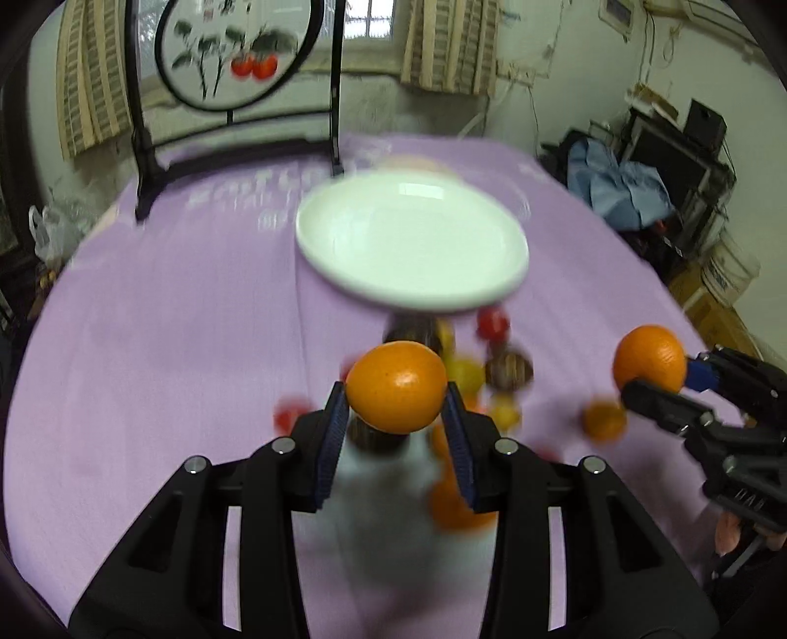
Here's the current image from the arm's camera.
Viewed from the camera, which direction does the small orange at pixel 605,418 move if it trades places with the smooth orange fruit at pixel 394,387: left or right? left
To approach the small orange at pixel 605,418 from the side facing the smooth orange fruit at pixel 394,387, do I come in from the right or left, in the camera view? left
To touch the small orange at pixel 605,418, would the camera have to travel farther than the smooth orange fruit at pixel 394,387 is from it? yes
